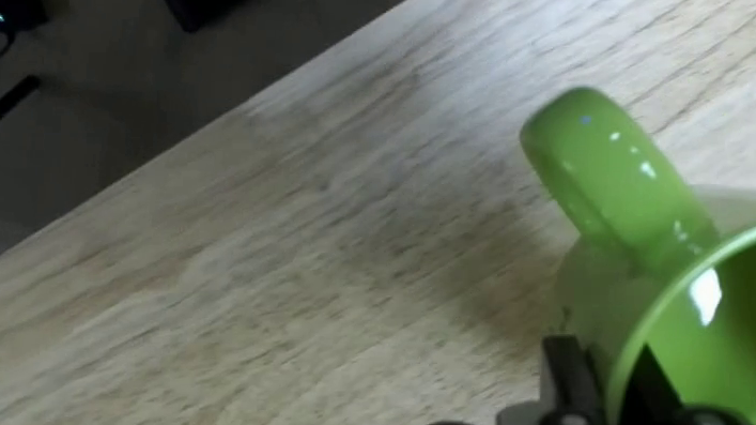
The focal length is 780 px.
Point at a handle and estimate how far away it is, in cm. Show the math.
Location: (622, 195)
Opposite edges: (571, 219), (660, 151)
Apparent size = √((660 − 571)² + (219 − 151)²) = 112 px
Physical size ≈ 2.4 cm
Depth = focal length × physical size / apparent size = 780 × 2.4 / 112 = 16.7 cm
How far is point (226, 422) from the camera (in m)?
0.30
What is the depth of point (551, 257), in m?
0.29
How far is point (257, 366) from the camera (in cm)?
29.4
